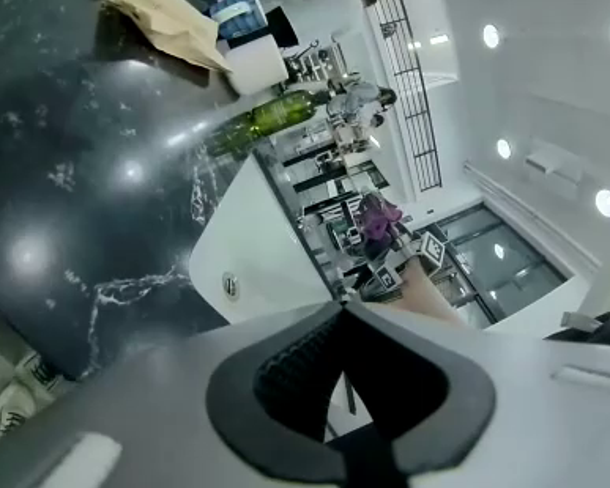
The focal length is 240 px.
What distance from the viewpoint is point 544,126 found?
3102 mm

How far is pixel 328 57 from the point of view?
14.721 ft

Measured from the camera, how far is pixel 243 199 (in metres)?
0.32

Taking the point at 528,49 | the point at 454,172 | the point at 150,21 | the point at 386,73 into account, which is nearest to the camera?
the point at 150,21

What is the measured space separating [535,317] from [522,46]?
5222 millimetres

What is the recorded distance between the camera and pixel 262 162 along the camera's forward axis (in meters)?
0.43

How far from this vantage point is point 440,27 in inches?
140.52

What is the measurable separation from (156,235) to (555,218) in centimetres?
648.2

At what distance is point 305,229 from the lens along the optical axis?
0.56 meters

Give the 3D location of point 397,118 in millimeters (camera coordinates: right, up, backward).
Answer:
(2400, 3204, -5299)

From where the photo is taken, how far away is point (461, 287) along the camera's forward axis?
183.51 inches

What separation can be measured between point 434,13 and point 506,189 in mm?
4852

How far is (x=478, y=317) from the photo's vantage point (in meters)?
4.10

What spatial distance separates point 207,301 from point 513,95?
6.44 m

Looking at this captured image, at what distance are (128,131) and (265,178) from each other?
32.1 centimetres

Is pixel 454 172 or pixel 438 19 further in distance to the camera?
pixel 454 172

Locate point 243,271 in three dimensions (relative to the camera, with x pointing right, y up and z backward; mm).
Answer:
(-65, -30, -258)

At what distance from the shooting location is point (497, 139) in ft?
14.89

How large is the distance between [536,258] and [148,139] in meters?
6.58

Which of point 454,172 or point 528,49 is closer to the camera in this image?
point 528,49

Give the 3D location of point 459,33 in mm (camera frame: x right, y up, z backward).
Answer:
(3582, 4796, -3471)

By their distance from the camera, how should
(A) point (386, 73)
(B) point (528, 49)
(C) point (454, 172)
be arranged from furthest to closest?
1. (C) point (454, 172)
2. (A) point (386, 73)
3. (B) point (528, 49)
